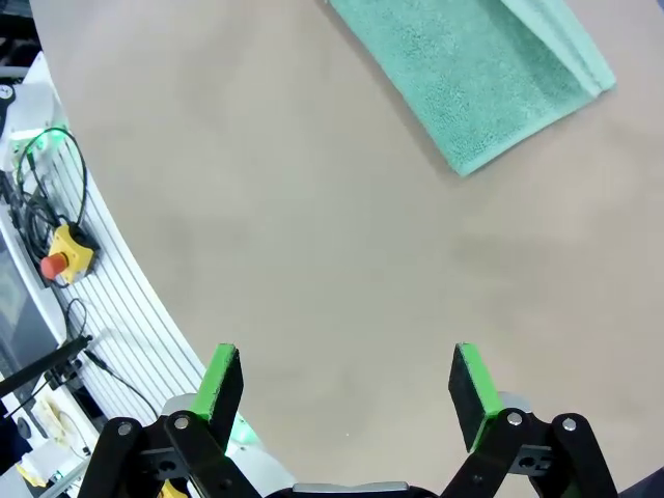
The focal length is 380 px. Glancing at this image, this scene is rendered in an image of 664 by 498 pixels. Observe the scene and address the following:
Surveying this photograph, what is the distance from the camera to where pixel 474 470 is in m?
0.075

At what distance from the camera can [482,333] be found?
0.988 feet

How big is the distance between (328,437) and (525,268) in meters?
0.261

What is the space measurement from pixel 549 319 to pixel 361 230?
0.592 ft

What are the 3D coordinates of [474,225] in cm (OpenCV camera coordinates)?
(11.2, -2.4, 28.4)

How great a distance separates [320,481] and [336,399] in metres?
0.131

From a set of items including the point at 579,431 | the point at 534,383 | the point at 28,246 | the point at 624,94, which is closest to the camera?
the point at 579,431

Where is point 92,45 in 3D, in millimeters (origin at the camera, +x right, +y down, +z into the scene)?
(-295, -259, 340)

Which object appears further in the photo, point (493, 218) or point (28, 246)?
point (28, 246)

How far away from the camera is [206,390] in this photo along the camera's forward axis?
4.31 inches

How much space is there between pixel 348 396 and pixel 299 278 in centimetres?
12.7

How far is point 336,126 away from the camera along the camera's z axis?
0.294m

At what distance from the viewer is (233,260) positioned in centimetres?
34.8

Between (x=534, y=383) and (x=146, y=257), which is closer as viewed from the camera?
(x=534, y=383)

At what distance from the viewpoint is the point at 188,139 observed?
0.332 meters

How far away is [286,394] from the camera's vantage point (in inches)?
14.52

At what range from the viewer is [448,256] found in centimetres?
29.5
